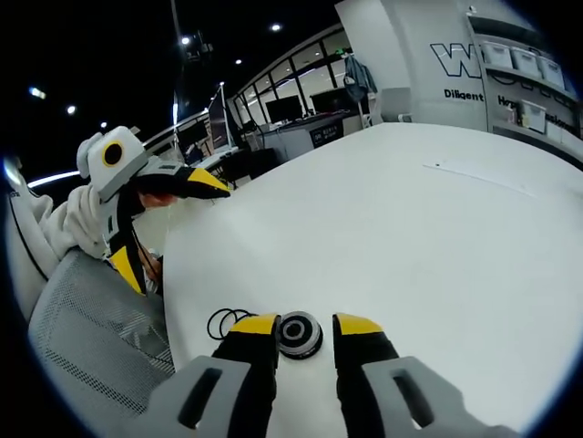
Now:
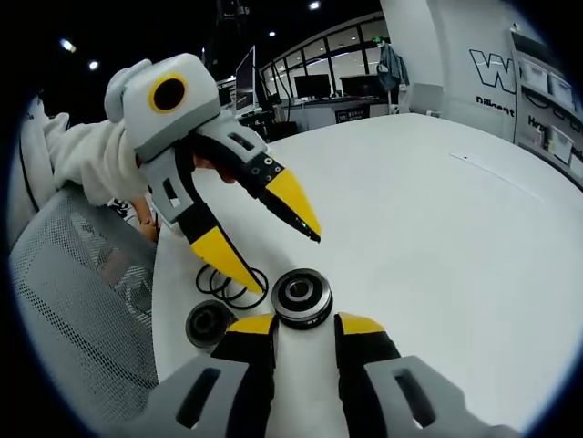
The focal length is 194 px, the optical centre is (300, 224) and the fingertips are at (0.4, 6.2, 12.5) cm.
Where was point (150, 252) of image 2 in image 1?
[159, 304]
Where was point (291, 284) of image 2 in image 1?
[286, 326]
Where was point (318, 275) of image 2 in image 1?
[308, 316]
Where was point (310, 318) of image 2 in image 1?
[304, 351]
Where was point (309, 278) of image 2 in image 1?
[301, 320]
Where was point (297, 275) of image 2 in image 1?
[291, 317]
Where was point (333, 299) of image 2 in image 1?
[323, 329]
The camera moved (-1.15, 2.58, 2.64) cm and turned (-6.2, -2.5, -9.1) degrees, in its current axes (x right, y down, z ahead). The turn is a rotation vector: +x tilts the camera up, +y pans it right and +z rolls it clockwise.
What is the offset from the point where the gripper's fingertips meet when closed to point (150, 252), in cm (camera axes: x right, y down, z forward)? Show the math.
In image 1: (159, 304)
Lens distortion: too large to triangulate
Estimated depth ≈ 23.8 cm
Right of the camera ≈ -23.8 cm
Down from the camera ≈ 4.5 cm
From the fingertips = (right, down, depth) - fingertips = (-23.8, 4.5, 23.8) - (0.4, 6.2, 12.5) = (-24.2, -1.7, 11.3) cm
Between the fingers? no
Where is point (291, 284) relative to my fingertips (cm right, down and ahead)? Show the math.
In image 1: (286, 326)
Lens distortion: too large to triangulate
Estimated depth ≈ 13.1 cm
Right of the camera = (x - centre x) × depth / focal length = (291 - 300) × 13.1 / 194 = -0.6 cm
Down from the camera = (y - centre y) × depth / focal length = (284 - 224) × 13.1 / 194 = 4.1 cm
From the fingertips = (right, down, depth) - fingertips = (-0.6, 4.1, 13.1) - (0.4, 6.2, 12.5) = (-1.0, -2.1, 0.6) cm
Between the fingers? no
